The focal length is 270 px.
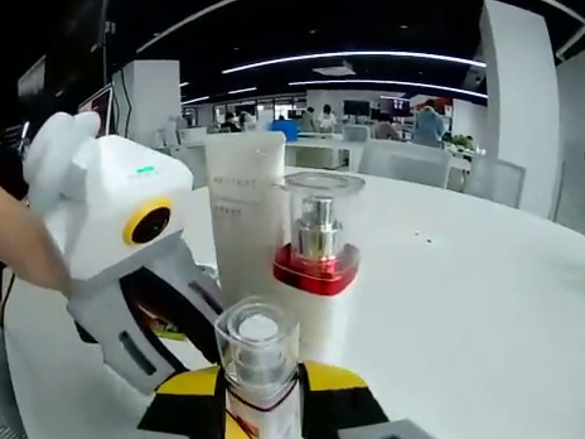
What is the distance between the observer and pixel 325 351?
129 millimetres

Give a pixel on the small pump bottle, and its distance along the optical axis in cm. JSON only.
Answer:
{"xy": [259, 368], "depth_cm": 8.9}

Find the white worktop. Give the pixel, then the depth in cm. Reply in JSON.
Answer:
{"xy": [465, 288], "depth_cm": 30.8}

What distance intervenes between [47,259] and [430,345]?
0.315 metres

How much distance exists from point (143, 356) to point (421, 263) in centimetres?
38.7

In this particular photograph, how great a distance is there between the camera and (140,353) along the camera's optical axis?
0.104m

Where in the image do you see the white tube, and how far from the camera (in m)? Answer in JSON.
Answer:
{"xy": [242, 204], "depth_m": 0.142}

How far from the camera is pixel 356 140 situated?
333.2 centimetres

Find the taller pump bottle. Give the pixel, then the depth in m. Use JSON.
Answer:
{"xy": [313, 256], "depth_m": 0.120}

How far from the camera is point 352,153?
2358 mm

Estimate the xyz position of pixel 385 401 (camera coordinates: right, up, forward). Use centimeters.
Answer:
(7.9, -14.0, 16.5)

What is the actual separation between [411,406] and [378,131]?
4.057 meters

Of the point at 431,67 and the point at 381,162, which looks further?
the point at 431,67

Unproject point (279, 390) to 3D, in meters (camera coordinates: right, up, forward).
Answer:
(-0.004, -0.071, 0.095)

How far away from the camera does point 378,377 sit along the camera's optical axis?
0.189 metres

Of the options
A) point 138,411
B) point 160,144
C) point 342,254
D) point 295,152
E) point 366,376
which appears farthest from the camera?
point 160,144

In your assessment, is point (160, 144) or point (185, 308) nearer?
point (185, 308)

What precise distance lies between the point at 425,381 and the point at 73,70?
92.0 centimetres

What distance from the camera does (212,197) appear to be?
154 mm

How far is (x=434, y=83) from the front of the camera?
172.14 inches

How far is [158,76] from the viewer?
143.37 inches
